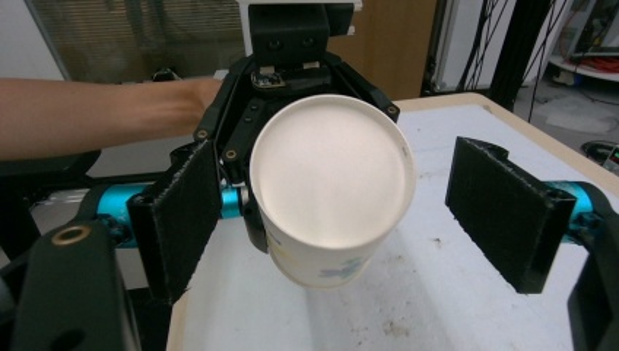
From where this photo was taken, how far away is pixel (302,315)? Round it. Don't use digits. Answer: One foot.
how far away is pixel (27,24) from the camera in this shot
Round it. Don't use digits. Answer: Six feet.
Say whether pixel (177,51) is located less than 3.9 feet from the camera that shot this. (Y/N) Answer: N.
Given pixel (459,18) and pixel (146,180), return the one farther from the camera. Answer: Pixel (459,18).
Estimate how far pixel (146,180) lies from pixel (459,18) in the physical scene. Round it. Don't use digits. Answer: Six feet.
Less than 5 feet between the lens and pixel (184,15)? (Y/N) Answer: N.
